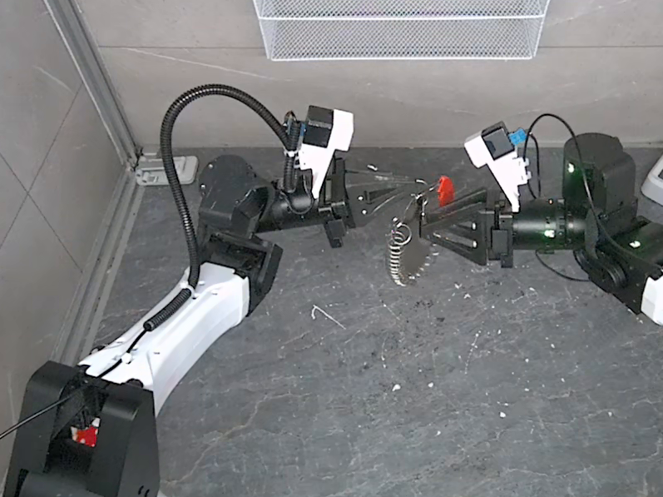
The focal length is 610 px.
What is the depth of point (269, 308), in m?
1.003
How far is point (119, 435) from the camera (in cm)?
43.3
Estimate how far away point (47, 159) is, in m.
0.992
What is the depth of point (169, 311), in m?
0.542
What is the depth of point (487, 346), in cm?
95.8
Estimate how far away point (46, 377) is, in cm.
45.4
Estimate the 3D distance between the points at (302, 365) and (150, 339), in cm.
45.9
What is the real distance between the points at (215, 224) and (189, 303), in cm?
7.9
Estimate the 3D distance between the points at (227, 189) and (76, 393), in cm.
21.7
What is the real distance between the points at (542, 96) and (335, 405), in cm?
69.0
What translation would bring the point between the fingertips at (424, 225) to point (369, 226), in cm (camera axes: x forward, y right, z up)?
-2.0, -6.3, 0.0
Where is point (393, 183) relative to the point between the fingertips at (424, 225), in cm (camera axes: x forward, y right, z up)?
-4.7, -3.7, 4.7
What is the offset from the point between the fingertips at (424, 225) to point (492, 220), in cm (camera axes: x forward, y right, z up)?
-6.2, 6.8, 0.8
